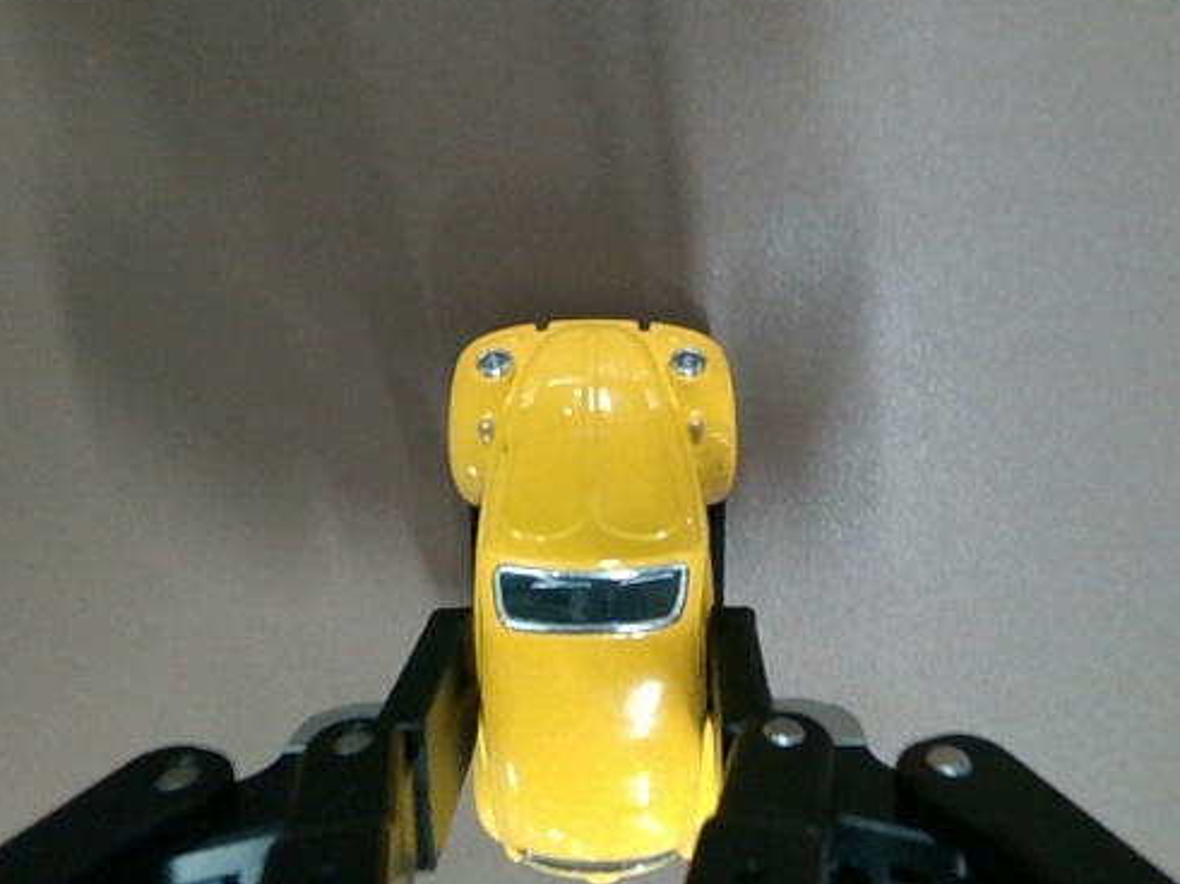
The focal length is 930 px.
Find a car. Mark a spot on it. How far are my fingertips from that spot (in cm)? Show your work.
Where the fingertips would meet: pixel (593, 652), depth: about 16.4 cm
Car: pixel (594, 611), depth: about 12.9 cm
Forward = object depth - fingertip depth = 12.9 - 16.4 = -3.5 cm
Right of the fingertips: about 0.3 cm
Down from the fingertips: about -1.9 cm
Straight-line distance = sqrt(forward^2 + right^2 + down^2) = sqrt((-3.5)^2 + 0.3^2 + (-1.9)^2) = 4.0 cm
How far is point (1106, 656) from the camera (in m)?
0.173
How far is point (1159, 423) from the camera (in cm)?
16.3
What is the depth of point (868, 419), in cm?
16.3
